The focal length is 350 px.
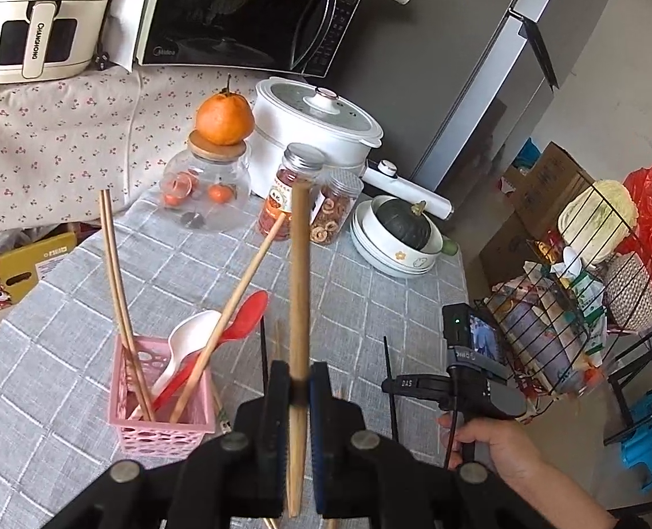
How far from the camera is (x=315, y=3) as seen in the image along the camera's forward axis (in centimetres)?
56.6

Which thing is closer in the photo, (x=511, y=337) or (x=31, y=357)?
(x=31, y=357)

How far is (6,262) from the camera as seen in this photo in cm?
42.8

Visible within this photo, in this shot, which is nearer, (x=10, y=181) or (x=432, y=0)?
(x=10, y=181)

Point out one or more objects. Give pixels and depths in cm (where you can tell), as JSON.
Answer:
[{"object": "pink utensil basket", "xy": [162, 430], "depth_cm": 21.0}, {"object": "red spoon", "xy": [242, 319], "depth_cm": 24.8}, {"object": "wire rack", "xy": [572, 290]}, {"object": "white spoon", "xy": [191, 339], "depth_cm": 24.6}, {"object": "squash", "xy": [397, 236], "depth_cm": 55.6}, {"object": "wooden chopstick", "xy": [298, 290], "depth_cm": 11.9}]

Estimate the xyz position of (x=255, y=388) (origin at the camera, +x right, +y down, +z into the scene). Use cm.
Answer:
(-7.6, 13.4, 35.8)

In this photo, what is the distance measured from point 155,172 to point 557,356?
869 mm

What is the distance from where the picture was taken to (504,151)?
1.146 meters

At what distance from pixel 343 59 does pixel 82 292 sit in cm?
87.7

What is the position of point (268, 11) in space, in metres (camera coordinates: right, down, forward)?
(-0.095, -0.473, 0.525)

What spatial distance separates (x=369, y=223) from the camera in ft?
1.915

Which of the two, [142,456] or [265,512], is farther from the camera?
[142,456]

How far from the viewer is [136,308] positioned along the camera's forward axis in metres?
0.358

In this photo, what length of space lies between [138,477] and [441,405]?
0.978 feet

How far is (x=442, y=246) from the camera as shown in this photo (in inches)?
23.82

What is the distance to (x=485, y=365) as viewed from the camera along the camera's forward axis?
0.308 metres

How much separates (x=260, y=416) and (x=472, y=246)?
158.7 centimetres

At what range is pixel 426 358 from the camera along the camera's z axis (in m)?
0.503
